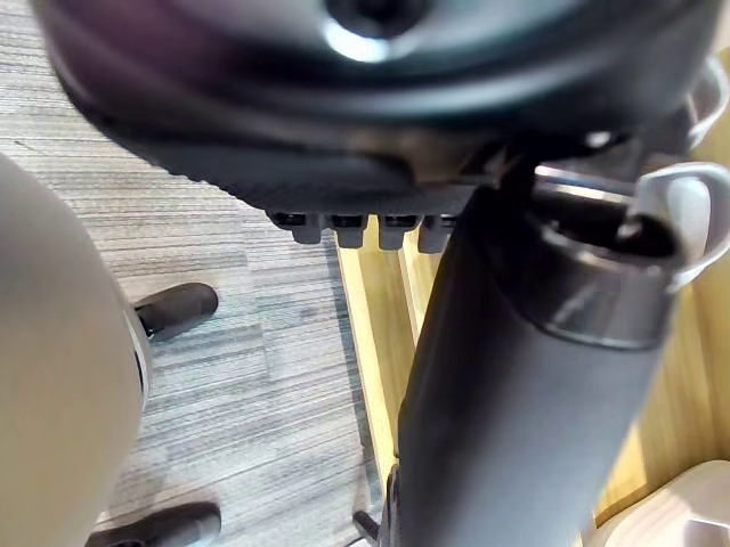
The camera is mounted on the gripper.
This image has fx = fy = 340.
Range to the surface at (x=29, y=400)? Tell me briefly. The surface at (x=29, y=400) lies at roughly 0.131 meters from the camera.
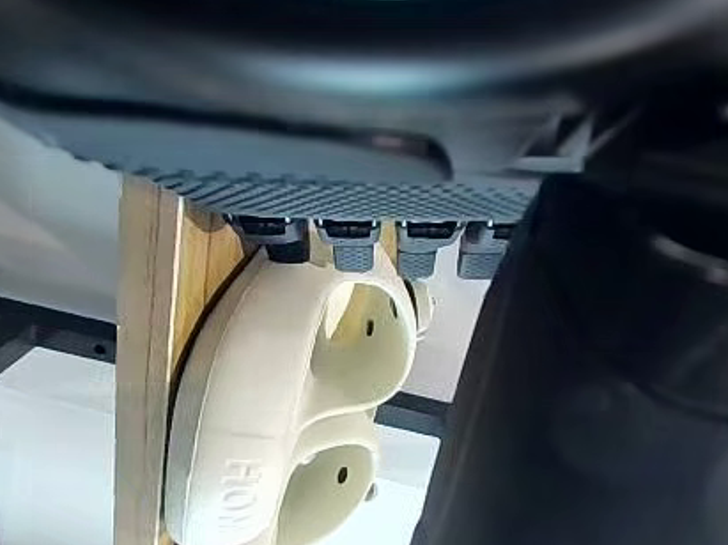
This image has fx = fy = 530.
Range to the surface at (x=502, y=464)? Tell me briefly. The surface at (x=502, y=464) lies at roughly 0.053 meters from the camera.
